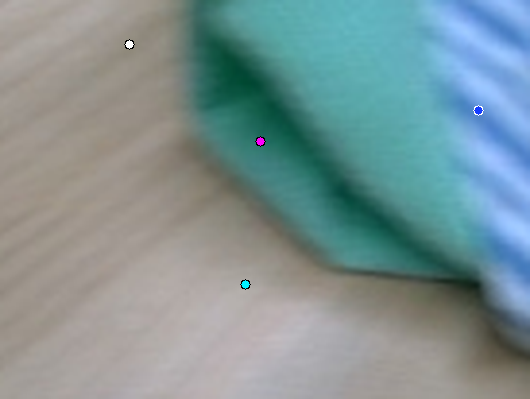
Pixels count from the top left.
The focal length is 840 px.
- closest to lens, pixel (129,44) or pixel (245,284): Pixel (245,284).
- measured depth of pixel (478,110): 158 mm.
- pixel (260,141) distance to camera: 162 mm.
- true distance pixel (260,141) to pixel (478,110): 39 mm.
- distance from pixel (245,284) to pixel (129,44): 60 mm.
